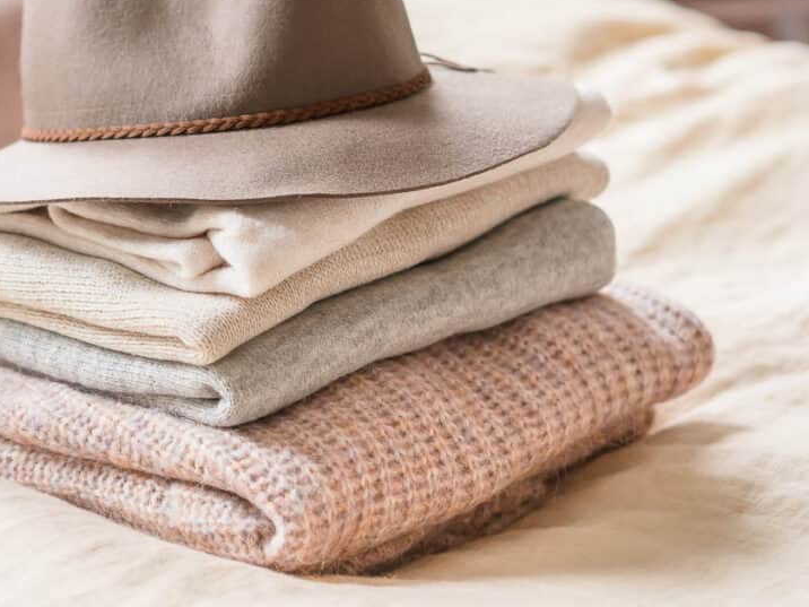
Q1. how long is the braided cord hat band at (236,119) actually, not in the image
Measure in inches. Leave out the unit.
A1. 7.9

